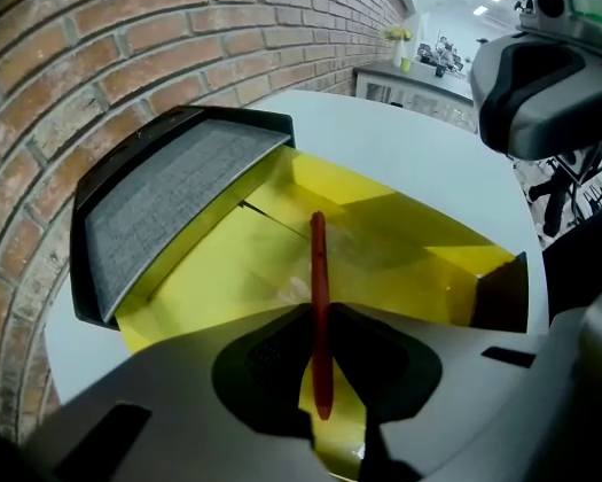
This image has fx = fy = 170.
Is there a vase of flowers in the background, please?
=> Yes, there is a vase of flowers in the background.
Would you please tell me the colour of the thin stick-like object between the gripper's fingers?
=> The thin object is red.
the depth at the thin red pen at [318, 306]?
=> about 0.110 m
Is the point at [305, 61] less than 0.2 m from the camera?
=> no
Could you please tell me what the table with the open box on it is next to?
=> The table is next to a brick wall.
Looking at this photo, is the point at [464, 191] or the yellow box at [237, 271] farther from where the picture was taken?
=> the point at [464, 191]
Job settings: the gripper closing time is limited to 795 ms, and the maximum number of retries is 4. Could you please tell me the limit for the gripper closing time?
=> The gripper closing time is limited to 795 ms.
